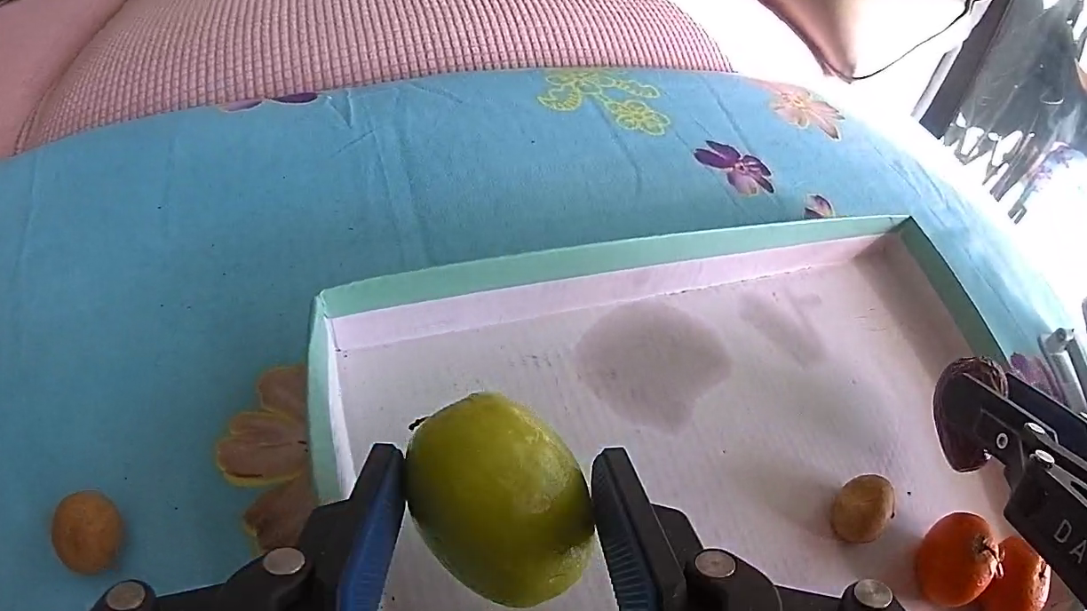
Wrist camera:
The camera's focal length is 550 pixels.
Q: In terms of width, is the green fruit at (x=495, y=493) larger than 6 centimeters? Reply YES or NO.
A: NO.
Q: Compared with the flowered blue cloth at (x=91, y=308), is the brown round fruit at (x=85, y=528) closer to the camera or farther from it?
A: Closer.
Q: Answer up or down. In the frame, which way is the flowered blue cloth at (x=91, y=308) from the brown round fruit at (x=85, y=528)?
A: Up.
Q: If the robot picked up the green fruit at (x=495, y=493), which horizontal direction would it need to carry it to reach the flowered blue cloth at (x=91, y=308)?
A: Left.
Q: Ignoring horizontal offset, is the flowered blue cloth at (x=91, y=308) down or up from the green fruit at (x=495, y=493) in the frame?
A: Up.
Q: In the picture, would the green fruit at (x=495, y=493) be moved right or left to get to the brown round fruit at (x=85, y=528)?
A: Left.
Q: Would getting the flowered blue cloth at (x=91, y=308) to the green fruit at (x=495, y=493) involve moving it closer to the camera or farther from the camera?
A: Closer.
